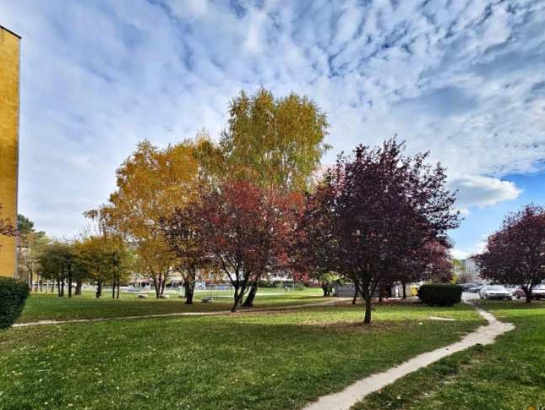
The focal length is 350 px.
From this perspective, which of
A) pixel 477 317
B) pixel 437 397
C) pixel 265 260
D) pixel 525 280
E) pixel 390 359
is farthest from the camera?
pixel 525 280

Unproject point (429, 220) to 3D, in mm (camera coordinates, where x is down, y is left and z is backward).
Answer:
(494, -5156, -11335)

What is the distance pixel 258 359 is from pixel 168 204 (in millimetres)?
15983

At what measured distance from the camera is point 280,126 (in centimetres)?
2115

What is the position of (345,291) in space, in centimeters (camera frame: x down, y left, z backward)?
(862, -731, -3518)

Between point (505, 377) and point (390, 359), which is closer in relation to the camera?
point (505, 377)

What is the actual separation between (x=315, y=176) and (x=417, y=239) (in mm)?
12239

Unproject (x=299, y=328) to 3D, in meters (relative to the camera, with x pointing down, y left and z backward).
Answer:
(3.83, -0.85, -10.99)

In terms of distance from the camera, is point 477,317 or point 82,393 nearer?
point 82,393

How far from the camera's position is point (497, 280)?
22.6 meters

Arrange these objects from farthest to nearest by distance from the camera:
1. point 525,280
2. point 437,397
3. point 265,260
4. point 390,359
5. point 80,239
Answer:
1. point 80,239
2. point 525,280
3. point 265,260
4. point 390,359
5. point 437,397

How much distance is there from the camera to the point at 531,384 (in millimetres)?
5186

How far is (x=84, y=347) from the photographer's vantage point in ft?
26.5

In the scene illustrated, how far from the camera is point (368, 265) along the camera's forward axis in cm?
1172

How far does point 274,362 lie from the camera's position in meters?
6.53

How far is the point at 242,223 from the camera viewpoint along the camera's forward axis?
55.2 ft

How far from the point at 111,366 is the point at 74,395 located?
1491 mm

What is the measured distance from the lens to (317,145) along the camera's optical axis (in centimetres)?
2228

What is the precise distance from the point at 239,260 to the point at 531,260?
17.4 metres

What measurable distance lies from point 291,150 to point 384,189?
10.9 metres

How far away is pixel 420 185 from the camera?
37.6ft

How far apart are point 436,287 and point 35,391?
21425mm
